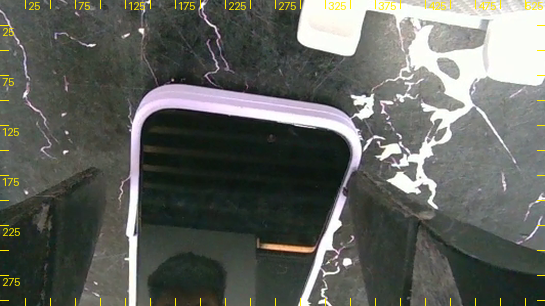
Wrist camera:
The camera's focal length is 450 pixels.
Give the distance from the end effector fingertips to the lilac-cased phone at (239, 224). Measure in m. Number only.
0.026
